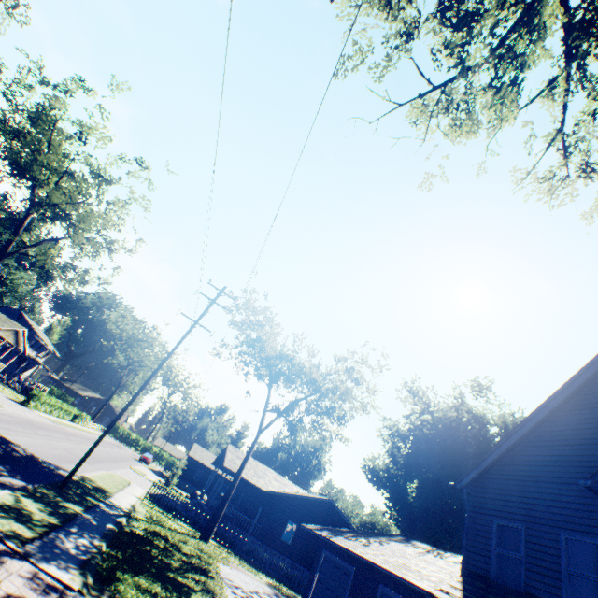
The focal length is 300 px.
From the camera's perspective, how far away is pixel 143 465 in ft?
154

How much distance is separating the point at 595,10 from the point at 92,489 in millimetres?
24319

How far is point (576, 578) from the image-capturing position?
10.7 meters

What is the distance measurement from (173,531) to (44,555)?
1208 centimetres

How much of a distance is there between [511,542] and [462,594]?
3.54m

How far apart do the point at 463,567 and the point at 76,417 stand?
186ft

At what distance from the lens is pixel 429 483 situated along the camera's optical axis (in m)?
35.7

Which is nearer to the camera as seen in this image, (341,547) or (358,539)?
(341,547)

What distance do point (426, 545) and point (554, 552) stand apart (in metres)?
11.5

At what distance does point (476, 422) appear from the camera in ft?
124

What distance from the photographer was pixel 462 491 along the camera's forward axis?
10.8 metres

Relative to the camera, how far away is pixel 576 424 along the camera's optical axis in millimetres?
9188

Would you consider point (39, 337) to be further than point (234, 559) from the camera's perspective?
Yes

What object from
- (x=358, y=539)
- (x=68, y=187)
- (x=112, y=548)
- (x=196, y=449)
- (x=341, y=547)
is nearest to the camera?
(x=112, y=548)

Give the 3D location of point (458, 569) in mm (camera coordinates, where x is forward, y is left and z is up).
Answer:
(12062, -6427, -10913)

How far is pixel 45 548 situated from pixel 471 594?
1123 cm

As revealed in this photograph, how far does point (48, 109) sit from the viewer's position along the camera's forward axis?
24062mm

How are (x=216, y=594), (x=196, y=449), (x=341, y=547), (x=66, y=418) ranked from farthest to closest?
(x=196, y=449) → (x=66, y=418) → (x=341, y=547) → (x=216, y=594)

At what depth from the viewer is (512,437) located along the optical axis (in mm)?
10289

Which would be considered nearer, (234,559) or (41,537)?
(41,537)

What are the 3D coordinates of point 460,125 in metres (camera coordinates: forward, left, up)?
(9.76, -5.26, 5.66)

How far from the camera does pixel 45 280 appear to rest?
26312 mm

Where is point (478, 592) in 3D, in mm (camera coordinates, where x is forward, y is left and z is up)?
(8328, -5010, -8185)
